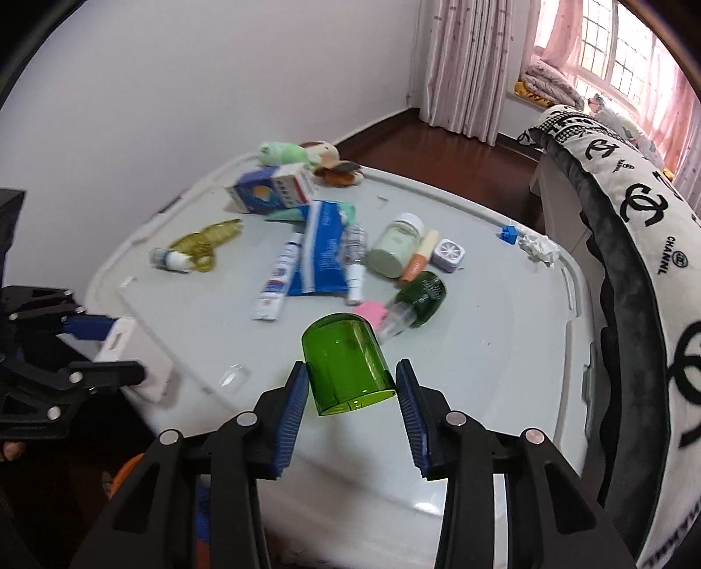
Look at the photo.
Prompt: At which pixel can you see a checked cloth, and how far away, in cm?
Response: No checked cloth visible

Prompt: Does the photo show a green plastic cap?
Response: Yes

